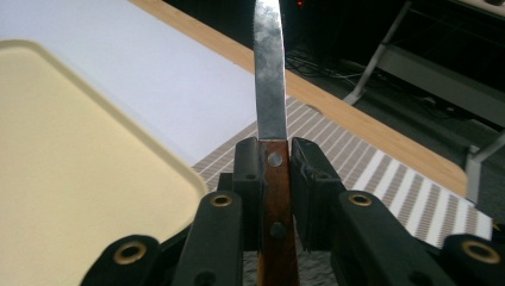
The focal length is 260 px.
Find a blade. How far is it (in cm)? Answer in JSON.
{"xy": [268, 43], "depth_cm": 11.2}
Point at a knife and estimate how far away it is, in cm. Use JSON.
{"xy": [278, 263], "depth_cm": 7.9}
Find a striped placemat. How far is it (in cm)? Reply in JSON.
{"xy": [434, 212], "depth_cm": 30.8}
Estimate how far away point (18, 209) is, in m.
0.22
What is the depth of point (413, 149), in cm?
41.3
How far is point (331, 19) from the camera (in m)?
1.61
